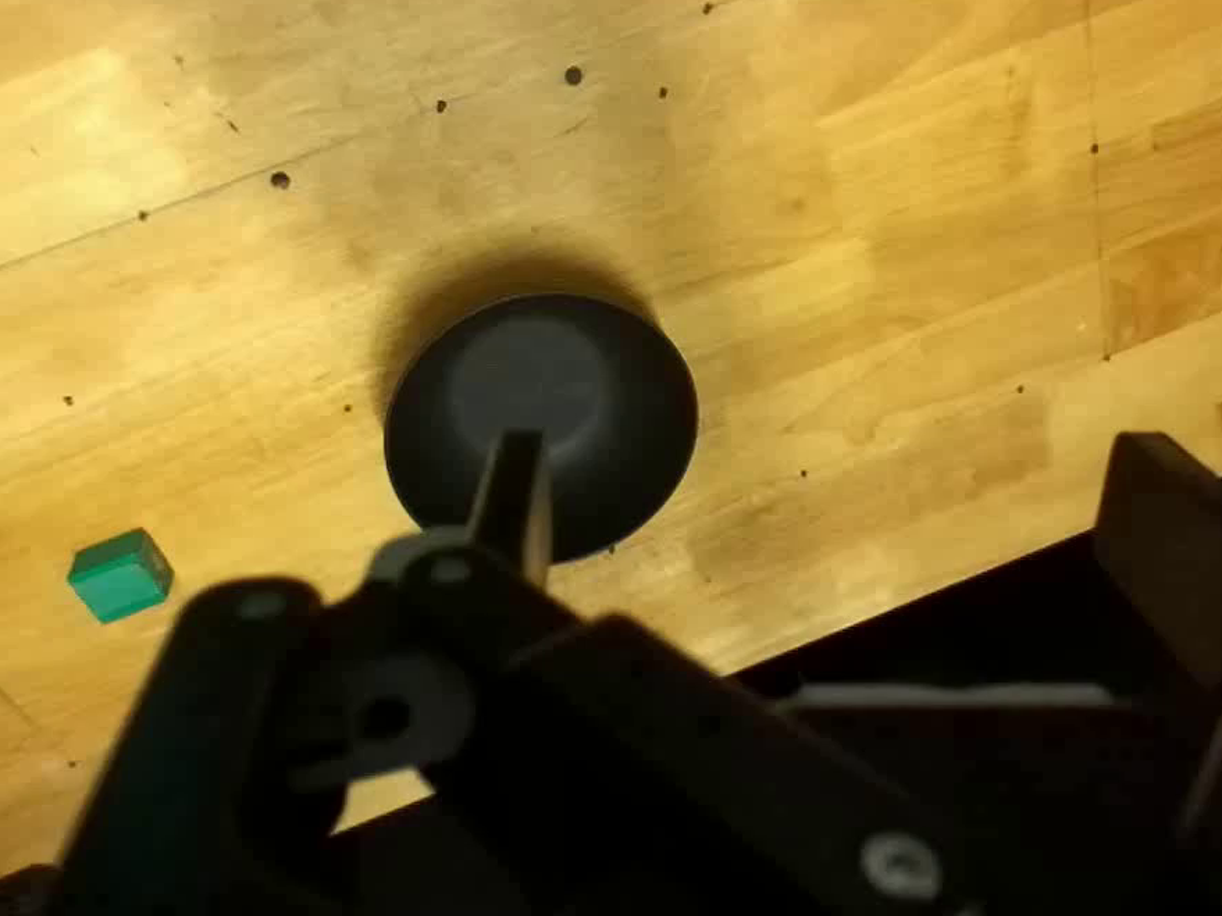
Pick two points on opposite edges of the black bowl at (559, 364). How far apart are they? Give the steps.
True span: about 17.2 cm
Edges: (399, 383), (688, 459)
Span in the image = sqrt((688 - 399)^2 + (459 - 383)^2) = 299 px
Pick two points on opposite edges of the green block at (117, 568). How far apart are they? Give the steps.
True span: about 4.5 cm
Edges: (106, 541), (135, 612)
Span in the image = sqrt((135 - 106)^2 + (612 - 541)^2) = 77 px
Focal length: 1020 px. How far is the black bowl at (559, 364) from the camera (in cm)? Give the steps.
Depth = focal length * true span / span in the image = 1020 * 17.2 / 299 = 58.7 cm
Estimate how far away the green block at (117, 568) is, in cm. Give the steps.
Depth = focal length * true span / span in the image = 1020 * 4.5 / 77 = 59.6 cm
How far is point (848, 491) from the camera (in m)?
0.688
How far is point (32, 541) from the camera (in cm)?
57.9
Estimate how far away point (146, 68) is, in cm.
49.1
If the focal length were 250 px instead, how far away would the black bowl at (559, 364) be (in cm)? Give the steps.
Depth = focal length * true span / span in the image = 250 * 17.2 / 299 = 14.4 cm
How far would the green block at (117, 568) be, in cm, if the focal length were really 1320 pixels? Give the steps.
Depth = focal length * true span / span in the image = 1320 * 4.5 / 77 = 77.1 cm
